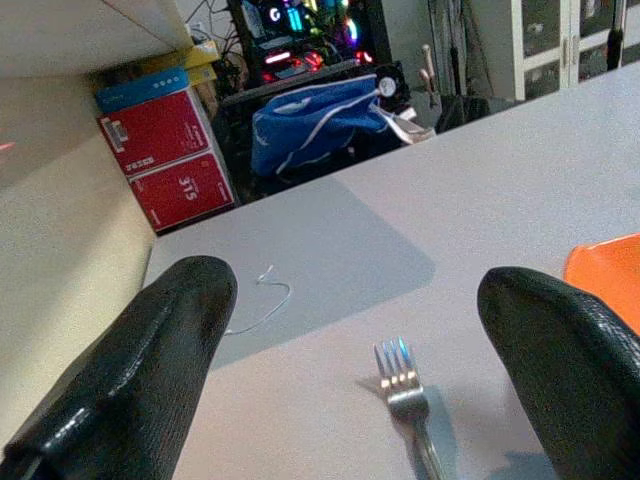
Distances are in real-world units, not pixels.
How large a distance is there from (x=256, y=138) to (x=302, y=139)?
3.85 inches

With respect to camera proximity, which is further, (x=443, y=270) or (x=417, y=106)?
(x=417, y=106)

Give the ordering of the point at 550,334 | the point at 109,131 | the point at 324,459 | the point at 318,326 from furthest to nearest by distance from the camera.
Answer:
the point at 109,131 → the point at 318,326 → the point at 324,459 → the point at 550,334

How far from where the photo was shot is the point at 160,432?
67mm

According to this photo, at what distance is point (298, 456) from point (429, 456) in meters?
0.082

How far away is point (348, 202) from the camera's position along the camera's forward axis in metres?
0.593

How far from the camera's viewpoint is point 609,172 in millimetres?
464

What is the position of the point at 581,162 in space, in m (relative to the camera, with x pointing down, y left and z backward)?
(-0.095, -0.321, -0.503)

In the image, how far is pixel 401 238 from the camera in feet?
1.518

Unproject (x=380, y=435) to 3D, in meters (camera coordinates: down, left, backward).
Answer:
(0.124, -0.036, -0.257)

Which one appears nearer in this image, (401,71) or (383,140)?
(383,140)

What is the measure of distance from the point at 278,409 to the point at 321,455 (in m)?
0.054

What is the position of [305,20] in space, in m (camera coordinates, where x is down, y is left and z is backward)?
(-0.654, 0.052, -1.214)

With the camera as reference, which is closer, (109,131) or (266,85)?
(109,131)

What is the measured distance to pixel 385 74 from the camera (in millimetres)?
985

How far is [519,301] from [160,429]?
0.238 ft

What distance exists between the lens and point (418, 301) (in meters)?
0.361

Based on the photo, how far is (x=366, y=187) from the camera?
0.626 meters

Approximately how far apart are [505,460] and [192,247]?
19.57 inches

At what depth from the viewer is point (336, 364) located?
320 mm

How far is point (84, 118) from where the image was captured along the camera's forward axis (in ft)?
1.935

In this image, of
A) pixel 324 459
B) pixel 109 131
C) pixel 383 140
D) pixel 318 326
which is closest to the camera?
pixel 324 459

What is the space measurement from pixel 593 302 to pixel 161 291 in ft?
0.259
